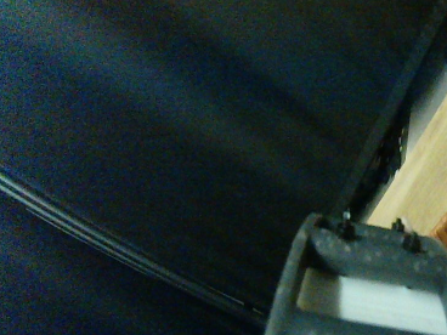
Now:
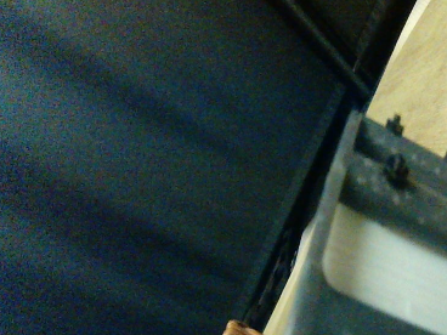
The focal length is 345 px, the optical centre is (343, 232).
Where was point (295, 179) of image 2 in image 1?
[434, 24]
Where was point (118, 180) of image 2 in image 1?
[235, 6]
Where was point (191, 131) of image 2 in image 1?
out of view
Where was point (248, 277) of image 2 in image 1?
[366, 145]
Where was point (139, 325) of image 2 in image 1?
[258, 184]
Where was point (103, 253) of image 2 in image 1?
[223, 99]
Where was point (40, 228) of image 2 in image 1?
[156, 62]
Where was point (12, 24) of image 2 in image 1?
out of view
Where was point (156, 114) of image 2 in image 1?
out of view
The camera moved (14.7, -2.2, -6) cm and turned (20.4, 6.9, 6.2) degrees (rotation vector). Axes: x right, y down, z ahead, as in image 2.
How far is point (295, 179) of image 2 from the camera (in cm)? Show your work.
In image 1: (434, 24)
Lens distortion: small
With the camera's turn undone = (434, 24) rotated by (-20.4, -6.9, -6.2) degrees = (368, 164)
Shift in x = 368 − 295 = 73 px
Pixels from centre = 368 − 343 = 25 px
Depth = (focal length × move right − pixels from centre × move ahead) / shift = (345 × 14.7 − 25 × (-6)) / 73 = (5071.5 − (-150)) / 73 = 5221.5 / 73 = 71.5 cm
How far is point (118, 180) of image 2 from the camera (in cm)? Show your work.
In image 1: (235, 6)
Lens distortion: too large to triangulate
Depth by eye ≈ 59.8 cm
